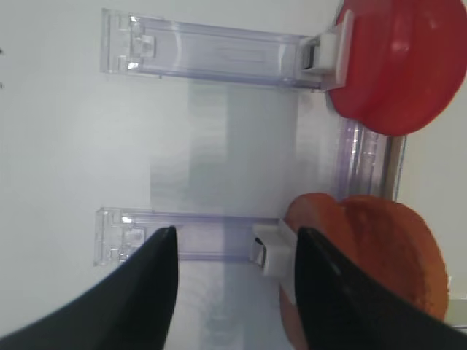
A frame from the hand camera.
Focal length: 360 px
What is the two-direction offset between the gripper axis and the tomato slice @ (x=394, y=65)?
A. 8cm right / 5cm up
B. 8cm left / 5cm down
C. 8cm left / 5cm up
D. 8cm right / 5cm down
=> A. 8cm right / 5cm up
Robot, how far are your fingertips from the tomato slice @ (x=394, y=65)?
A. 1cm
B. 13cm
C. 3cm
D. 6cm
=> B. 13cm
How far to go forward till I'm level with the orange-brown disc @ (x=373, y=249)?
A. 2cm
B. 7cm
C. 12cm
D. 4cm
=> B. 7cm
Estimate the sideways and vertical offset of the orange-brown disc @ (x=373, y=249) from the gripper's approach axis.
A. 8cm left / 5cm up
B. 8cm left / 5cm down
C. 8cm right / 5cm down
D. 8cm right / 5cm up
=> C. 8cm right / 5cm down
